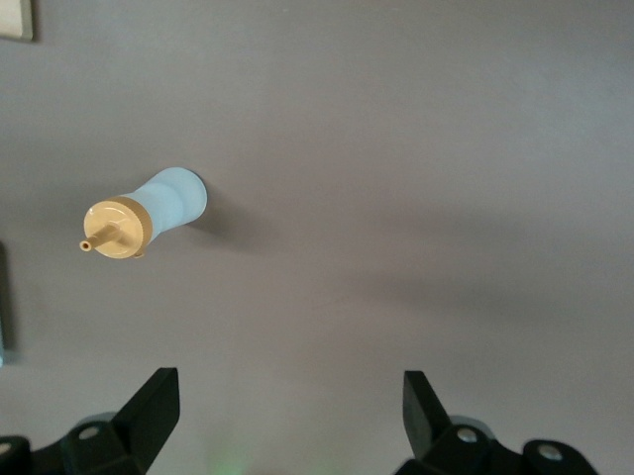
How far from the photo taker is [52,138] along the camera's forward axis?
0.467 metres

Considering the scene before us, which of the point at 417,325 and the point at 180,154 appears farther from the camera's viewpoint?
the point at 417,325

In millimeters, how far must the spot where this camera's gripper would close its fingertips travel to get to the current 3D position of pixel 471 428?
79

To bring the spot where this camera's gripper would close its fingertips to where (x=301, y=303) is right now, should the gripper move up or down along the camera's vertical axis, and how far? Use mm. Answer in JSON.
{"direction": "down", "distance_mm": 28}

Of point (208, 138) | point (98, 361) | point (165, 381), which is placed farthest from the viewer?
point (98, 361)

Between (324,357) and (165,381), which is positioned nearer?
(165,381)

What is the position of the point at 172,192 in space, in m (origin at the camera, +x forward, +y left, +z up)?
(0.412, 0.158, 0.050)

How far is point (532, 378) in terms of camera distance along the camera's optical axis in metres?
0.545

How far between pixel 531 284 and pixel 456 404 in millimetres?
210

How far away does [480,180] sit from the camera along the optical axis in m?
0.462

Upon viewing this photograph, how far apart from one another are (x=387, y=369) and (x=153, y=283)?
35.0 centimetres

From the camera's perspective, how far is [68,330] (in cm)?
54.9

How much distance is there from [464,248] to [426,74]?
217mm

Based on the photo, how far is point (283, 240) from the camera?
0.495m

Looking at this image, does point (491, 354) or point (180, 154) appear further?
point (491, 354)

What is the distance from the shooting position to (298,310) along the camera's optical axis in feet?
1.722

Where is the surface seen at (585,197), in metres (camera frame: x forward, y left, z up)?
(0.464, -0.326, 0.051)

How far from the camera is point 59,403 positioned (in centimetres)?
59.0

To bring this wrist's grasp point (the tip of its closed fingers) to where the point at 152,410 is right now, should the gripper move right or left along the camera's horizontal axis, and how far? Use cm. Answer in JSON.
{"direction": "left", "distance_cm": 4.4}

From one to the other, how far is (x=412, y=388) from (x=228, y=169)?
0.392 meters

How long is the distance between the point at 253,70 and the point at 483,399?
547 mm

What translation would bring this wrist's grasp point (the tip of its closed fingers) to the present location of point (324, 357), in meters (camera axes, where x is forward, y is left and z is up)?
(0.383, -0.018, -0.110)

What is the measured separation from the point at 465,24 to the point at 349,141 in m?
0.175

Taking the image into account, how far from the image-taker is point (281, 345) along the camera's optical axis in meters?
0.544

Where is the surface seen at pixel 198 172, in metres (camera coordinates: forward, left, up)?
(0.473, 0.149, 0.082)

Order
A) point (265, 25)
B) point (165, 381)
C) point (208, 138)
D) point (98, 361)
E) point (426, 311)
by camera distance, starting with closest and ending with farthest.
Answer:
point (165, 381) → point (265, 25) → point (208, 138) → point (426, 311) → point (98, 361)

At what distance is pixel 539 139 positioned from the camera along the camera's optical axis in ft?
1.462
